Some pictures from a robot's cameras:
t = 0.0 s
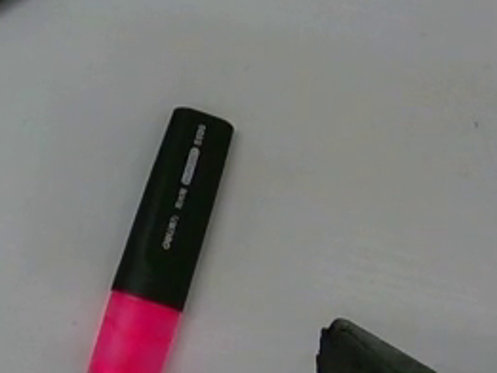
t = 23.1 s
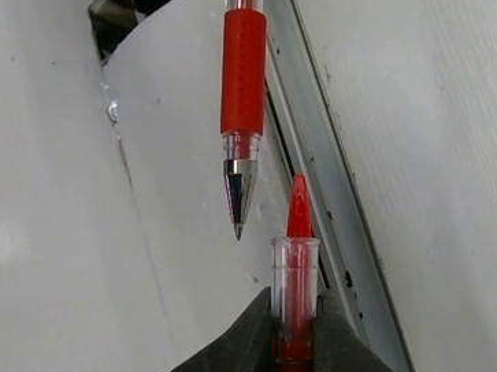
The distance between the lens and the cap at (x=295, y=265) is 11.5 centimeters.
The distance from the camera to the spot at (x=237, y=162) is 12.7 centimeters.
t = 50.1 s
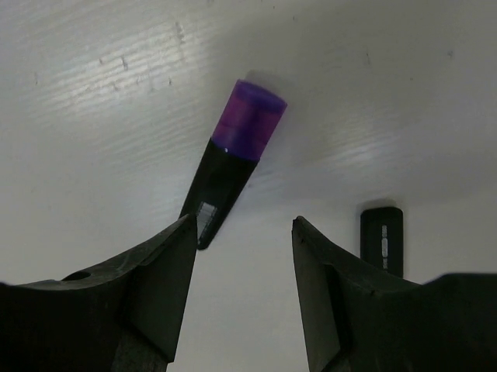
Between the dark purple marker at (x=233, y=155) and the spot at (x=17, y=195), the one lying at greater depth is the spot at (x=17, y=195).
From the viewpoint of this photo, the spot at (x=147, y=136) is 16.1 centimeters away.
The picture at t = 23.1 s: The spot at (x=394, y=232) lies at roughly 34.5 centimeters from the camera.
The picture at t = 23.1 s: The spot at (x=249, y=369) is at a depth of 8.9 centimeters.
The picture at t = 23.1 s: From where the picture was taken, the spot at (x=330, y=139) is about 38.0 centimeters away.
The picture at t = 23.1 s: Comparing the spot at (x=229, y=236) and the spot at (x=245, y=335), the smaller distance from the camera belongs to the spot at (x=245, y=335).
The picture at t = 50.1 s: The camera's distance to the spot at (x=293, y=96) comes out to 14.8 centimeters.
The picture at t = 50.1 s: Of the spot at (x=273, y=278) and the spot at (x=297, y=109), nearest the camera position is the spot at (x=297, y=109).
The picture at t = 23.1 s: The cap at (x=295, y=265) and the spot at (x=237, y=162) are 2.9 centimeters apart.
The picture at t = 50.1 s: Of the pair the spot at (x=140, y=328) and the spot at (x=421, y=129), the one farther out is the spot at (x=421, y=129).
